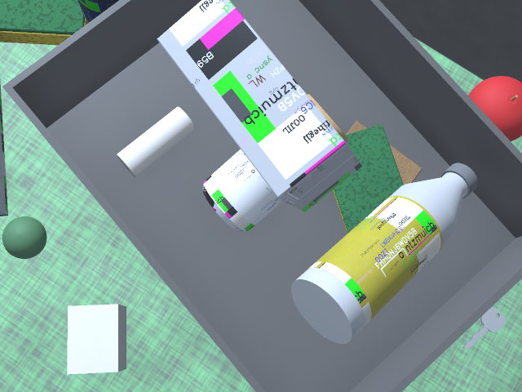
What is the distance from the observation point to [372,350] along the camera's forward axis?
0.67 meters

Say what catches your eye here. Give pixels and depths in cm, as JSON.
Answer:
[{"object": "ball", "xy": [24, 238], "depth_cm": 63.6}, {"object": "key", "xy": [488, 324], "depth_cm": 68.3}]

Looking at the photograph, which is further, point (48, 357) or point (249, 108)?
point (48, 357)

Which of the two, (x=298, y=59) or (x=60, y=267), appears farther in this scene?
(x=298, y=59)

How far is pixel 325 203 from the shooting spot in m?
0.70

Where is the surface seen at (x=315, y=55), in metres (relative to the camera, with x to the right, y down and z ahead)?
(0.057, -0.146, 0.726)

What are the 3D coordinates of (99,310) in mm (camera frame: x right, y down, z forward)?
(-141, 101, 611)

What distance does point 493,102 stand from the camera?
66.9 cm

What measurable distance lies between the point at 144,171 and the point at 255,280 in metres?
0.15

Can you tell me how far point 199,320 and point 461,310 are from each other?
230 millimetres

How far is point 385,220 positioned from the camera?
55.8cm

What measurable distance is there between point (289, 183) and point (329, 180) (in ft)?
0.21

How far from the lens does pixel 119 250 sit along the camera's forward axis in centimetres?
67.8

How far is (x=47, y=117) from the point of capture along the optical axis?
2.214 feet

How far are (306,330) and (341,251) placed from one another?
157mm

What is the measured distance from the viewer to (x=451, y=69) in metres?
0.74

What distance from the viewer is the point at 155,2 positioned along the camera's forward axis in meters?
0.64
